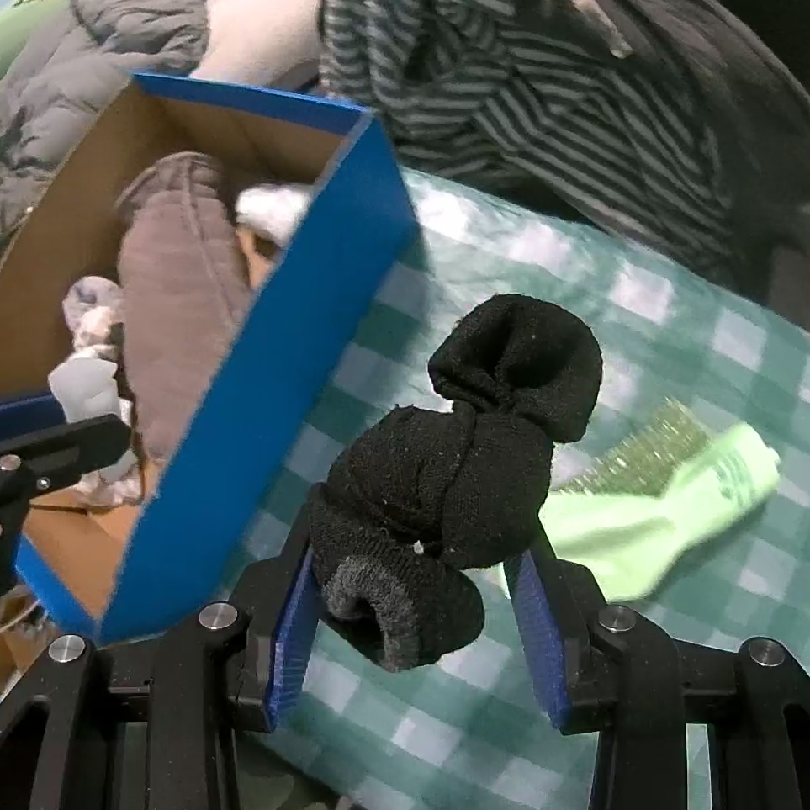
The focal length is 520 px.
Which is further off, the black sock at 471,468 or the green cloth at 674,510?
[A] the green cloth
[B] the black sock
A
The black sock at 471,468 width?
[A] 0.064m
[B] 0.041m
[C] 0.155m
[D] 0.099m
B
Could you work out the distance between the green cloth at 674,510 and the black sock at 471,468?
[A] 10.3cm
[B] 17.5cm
B
